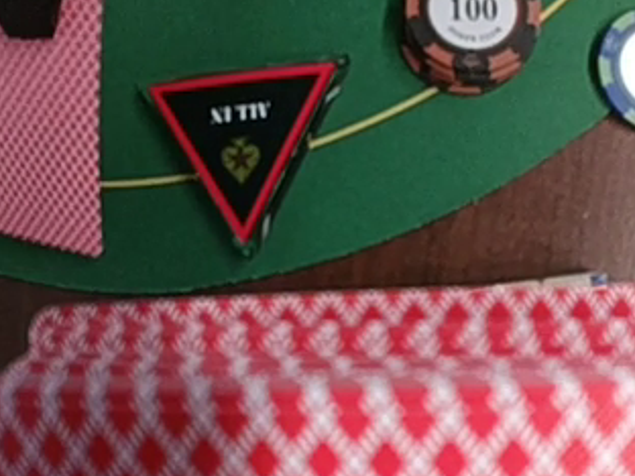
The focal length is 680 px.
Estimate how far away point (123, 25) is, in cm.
21.4
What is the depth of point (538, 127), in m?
0.199
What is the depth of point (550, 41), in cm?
19.6
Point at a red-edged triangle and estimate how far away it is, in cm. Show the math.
Position in the image: (241, 125)
Opposite edges: (197, 171), (340, 85)
Apparent span = sqrt((340 - 197)^2 + (171 - 85)^2) = 167 px
Real span: about 5.1 cm
Distance from the camera = focal length * real span / apparent span = 680 * 5.1 / 167 = 20.8 cm
